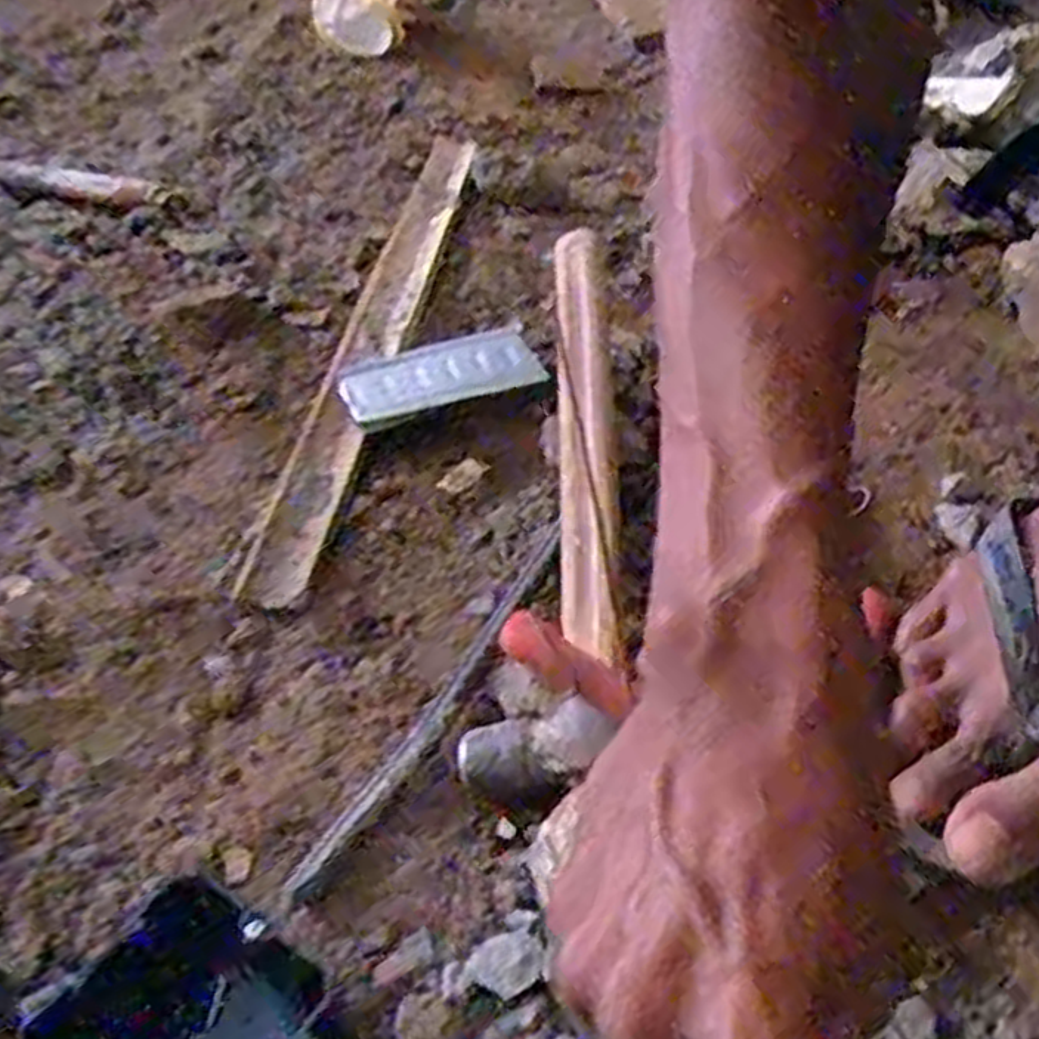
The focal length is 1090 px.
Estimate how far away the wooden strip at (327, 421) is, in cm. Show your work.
Endpoints: (458, 139), (259, 608)
True size ≈ 26.8 cm
Size in pixels = √((458 - 259)² + (608 - 139)²) = 509 px
Depth = focal length × true size / size in pixels = 1090 × 26.8 / 509 = 57.4 cm
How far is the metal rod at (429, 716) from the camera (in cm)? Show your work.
Endpoints: (558, 544), (284, 911)
True size ≈ 17.9 cm
Size in pixels = √((558 - 284)² + (911 - 544)²) = 458 px
Depth = focal length × true size / size in pixels = 1090 × 17.9 / 458 = 42.6 cm
